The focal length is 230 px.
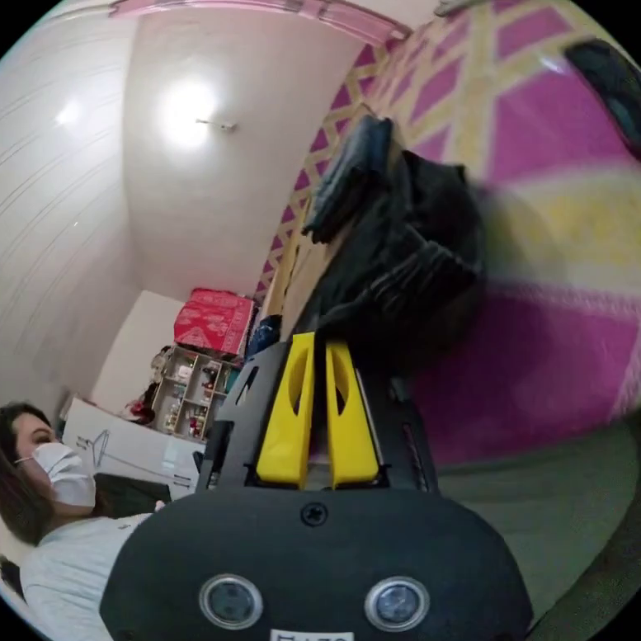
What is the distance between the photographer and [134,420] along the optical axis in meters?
2.218

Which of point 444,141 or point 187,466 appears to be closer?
point 444,141

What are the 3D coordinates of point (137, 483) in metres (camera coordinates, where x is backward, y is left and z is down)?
(-1.739, 2.117, 1.837)

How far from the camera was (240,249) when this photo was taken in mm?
2964

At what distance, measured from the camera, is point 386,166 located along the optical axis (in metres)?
0.482

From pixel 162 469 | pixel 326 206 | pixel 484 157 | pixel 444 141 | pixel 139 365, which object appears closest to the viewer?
pixel 484 157

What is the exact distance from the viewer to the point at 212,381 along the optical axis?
3285 millimetres

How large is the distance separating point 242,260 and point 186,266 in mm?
980

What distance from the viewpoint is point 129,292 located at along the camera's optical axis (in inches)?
124.35

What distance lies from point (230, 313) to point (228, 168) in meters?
2.116

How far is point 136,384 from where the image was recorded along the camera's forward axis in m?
2.888

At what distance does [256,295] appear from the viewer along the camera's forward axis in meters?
3.702

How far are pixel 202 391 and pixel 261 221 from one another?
258.8 centimetres

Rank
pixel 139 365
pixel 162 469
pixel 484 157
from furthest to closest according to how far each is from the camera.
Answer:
pixel 139 365 > pixel 162 469 > pixel 484 157

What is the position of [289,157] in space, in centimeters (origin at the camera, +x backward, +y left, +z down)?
(-198.0, 30.0, -161.4)

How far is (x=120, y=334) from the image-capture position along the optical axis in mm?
3099

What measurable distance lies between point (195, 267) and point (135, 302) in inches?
60.47

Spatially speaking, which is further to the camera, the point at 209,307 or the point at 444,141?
the point at 209,307

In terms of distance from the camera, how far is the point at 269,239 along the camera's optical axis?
2828 mm

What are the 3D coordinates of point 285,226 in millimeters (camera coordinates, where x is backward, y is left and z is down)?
(-2652, 409, -1130)

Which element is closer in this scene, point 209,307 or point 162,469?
point 162,469

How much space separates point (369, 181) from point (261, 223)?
96.99 inches

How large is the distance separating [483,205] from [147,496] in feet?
11.045
